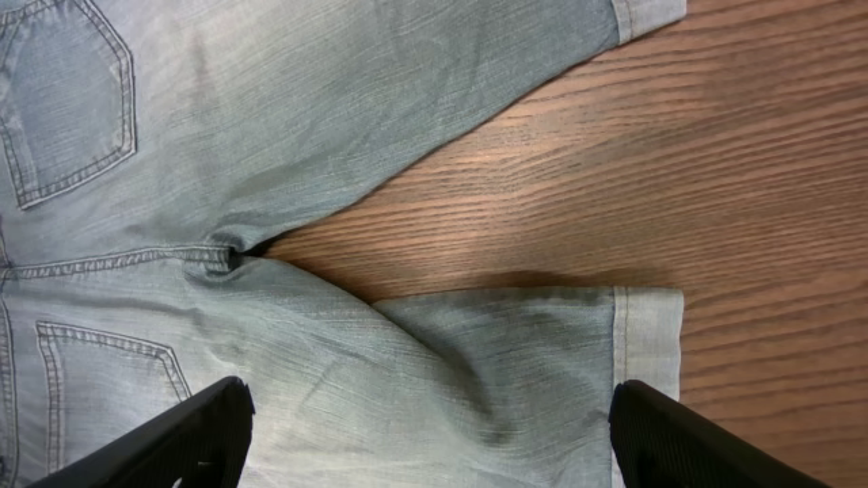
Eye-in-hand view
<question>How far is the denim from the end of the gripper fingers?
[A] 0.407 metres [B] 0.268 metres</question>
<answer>[B]</answer>
